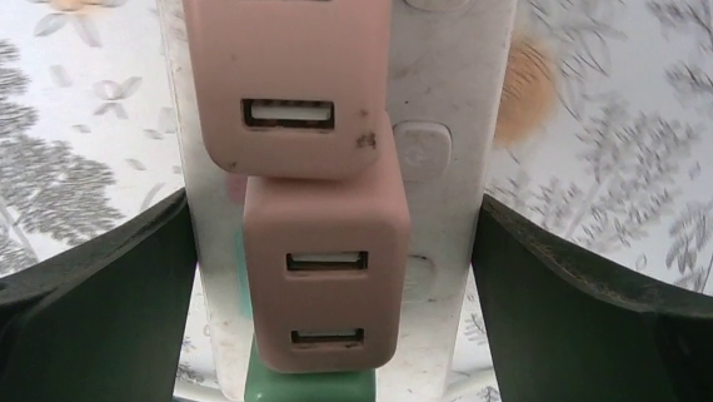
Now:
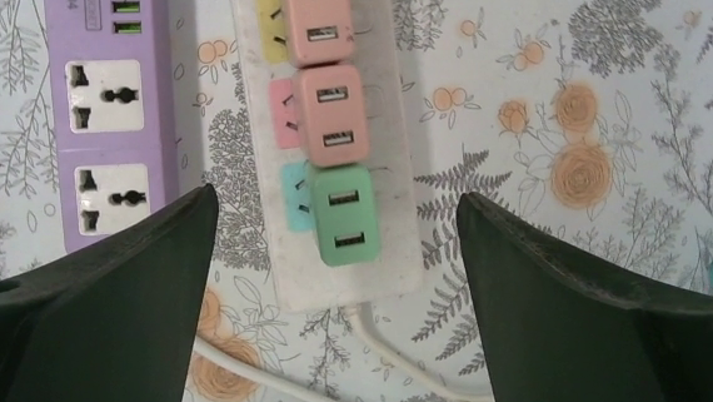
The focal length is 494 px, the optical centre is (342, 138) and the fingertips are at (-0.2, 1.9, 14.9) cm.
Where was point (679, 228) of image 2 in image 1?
[689, 154]
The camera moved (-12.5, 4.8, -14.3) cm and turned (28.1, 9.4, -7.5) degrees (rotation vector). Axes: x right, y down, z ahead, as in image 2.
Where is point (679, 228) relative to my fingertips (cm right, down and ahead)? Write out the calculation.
Same point in image 1: (689, 154)
Lens distortion: small
With the camera's turn undone = (689, 154) rotated by (-28.1, -9.4, 7.5) degrees = (603, 453)
Shift in y = 453 − 228 = 225 px
Pixels from centre = 453 − 138 = 315 px
Depth = (focal length × move down − pixels from centre × move ahead) / shift = (494 × 4.8 − 315 × (-14.3)) / 225 = (2371.2 − (-4504.5)) / 225 = 6875.7 / 225 = 30.6 cm
Right of the camera ≈ 21.2 cm
Down from the camera ≈ 5.6 cm
From the fingertips = (right, down, depth) − fingertips = (21.2, 5.6, 30.6) − (-0.2, 1.9, 14.9) = (21.4, 3.7, 15.7) cm
If I closed now, would that point be between the fingertips? no
